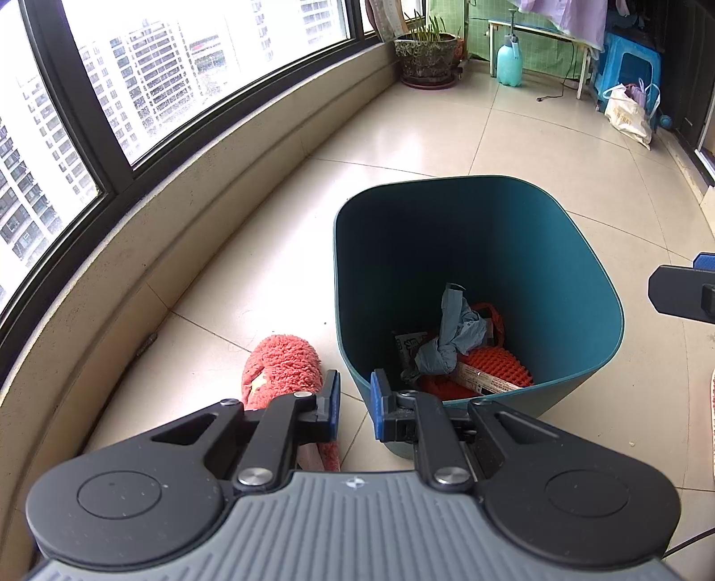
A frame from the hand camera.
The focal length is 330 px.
Prompt: Camera distance of the turquoise spray bottle @ (510,61) (centimeters)? Answer in JSON.
Response: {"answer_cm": 113.0}

Prompt: What's the distance from my viewpoint to the crumpled grey-blue wad @ (456,335) (centimeters)? Answer in JSON.
Response: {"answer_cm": 39.8}

Prompt: What distance is the plant pot @ (427,54) from the camera at (centimeters)? Answer in JSON.
Response: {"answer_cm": 109.2}

Prompt: Tell me the distance from the camera to the teal trash bin @ (492,224). In centimeters, please. Answer in JSON.
Response: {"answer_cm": 36.5}

Prompt: Is the camera more than 88 cm away from the printed wrapper @ (485,381)? Answer in JSON.
Response: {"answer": false}

Prompt: How much more remote from the camera is the point at (559,86) than the point at (420,126) (centimeters)? Answer in JSON.
Response: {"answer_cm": 23.1}

Prompt: Between the fluffy pink slipper @ (282,371) and the plant pot @ (427,54), what's the distance (centimeters)? Answer in JSON.
Response: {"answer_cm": 136.5}

